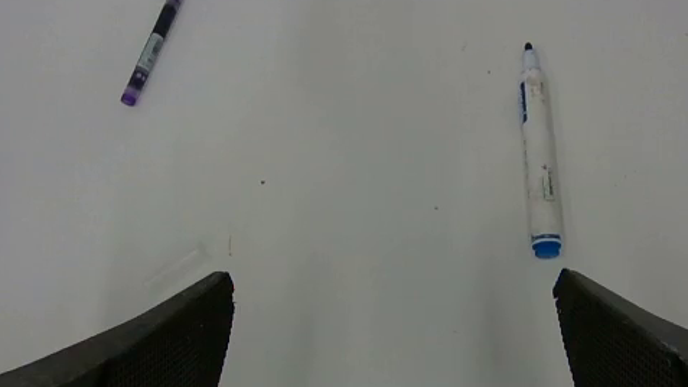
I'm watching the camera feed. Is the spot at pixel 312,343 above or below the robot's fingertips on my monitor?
The spot at pixel 312,343 appears below the robot's fingertips in the camera image.

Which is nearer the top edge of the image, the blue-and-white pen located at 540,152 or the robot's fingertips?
The blue-and-white pen located at 540,152 is nearer the top of the image than the robot's fingertips.

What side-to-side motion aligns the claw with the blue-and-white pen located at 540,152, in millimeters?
Centering the tool tip on the blue-and-white pen located at 540,152 calls for a sideways translation of 84 millimeters right.

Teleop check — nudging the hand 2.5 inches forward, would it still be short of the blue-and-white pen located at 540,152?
Yes.

